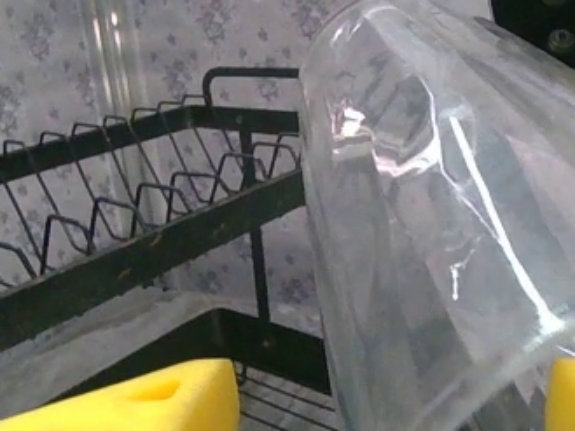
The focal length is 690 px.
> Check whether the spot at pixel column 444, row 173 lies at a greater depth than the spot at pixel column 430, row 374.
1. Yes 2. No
1. Yes
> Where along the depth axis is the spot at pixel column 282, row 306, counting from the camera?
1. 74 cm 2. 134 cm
1. 74 cm
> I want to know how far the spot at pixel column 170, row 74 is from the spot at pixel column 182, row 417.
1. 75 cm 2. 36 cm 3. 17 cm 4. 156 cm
1. 75 cm
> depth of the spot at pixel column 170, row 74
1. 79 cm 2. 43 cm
1. 79 cm
